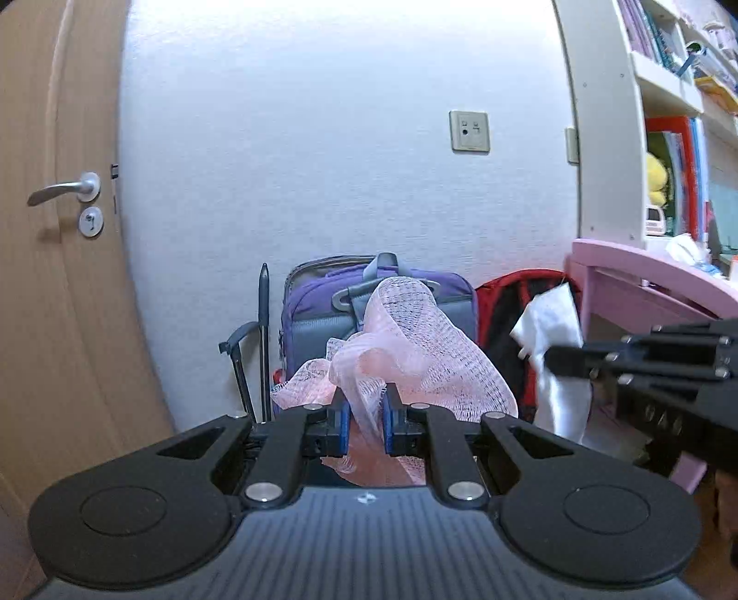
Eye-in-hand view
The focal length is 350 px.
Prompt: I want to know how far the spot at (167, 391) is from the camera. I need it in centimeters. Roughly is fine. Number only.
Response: 70

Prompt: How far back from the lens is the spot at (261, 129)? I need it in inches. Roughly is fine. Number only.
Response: 22

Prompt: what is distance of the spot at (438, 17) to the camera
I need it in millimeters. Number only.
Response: 527

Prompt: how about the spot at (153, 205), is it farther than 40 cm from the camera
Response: yep

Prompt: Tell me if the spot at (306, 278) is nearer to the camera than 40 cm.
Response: nope

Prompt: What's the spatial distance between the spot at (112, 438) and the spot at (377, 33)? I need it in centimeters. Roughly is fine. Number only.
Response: 102

